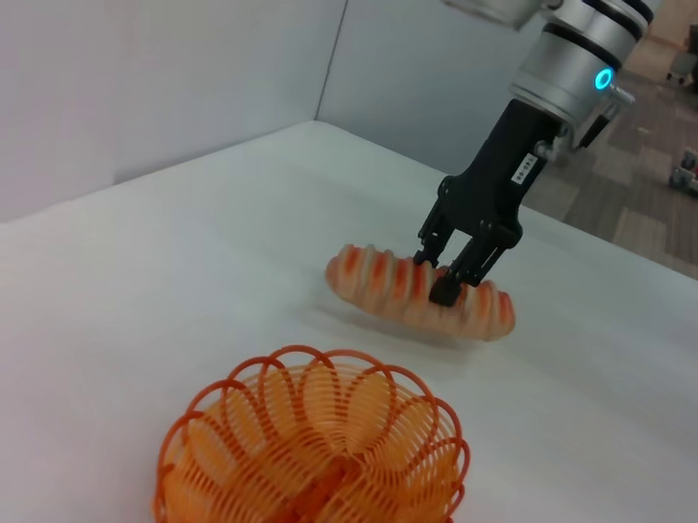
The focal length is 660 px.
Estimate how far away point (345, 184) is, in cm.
72.7
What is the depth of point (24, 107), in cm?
45.0
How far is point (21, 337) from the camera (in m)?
0.391
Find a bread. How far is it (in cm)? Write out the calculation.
Pixel: (376, 278)
Edge pixels: (327, 266), (513, 324)
Size in the image = sqrt((513 - 327)^2 + (324 - 266)^2) = 195 px
Physical size ≈ 13.9 cm
Distance = focal length * physical size / size in the image = 660 * 13.9 / 195 = 47.0 cm
